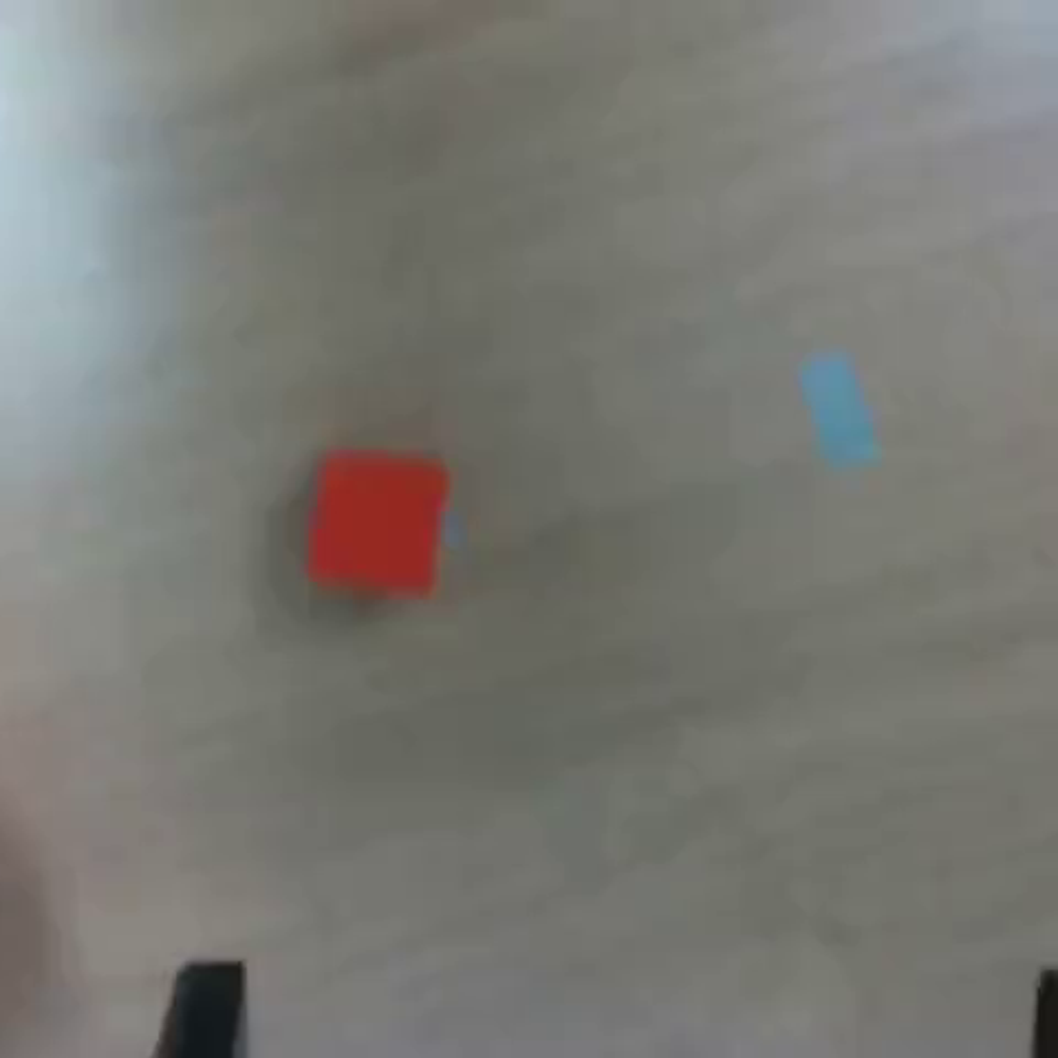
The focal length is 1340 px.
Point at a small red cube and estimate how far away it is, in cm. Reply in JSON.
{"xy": [380, 505], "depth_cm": 26.5}
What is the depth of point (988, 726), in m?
0.296
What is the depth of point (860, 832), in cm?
30.1
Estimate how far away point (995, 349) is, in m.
0.282
